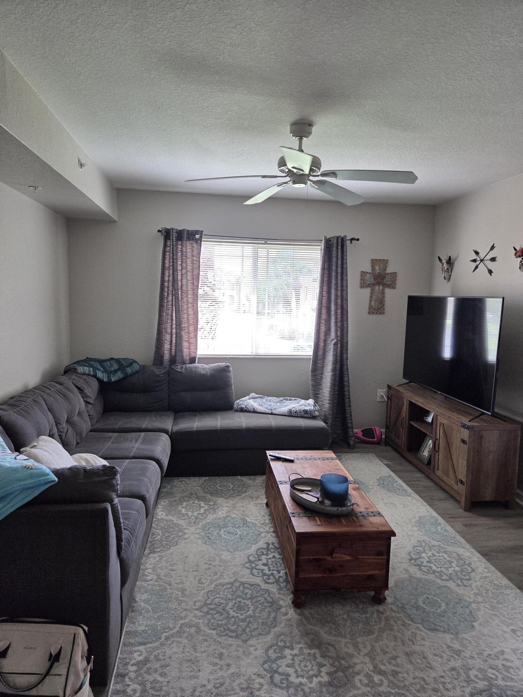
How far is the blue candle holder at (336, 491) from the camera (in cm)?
255.7
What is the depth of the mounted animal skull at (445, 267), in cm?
446.9
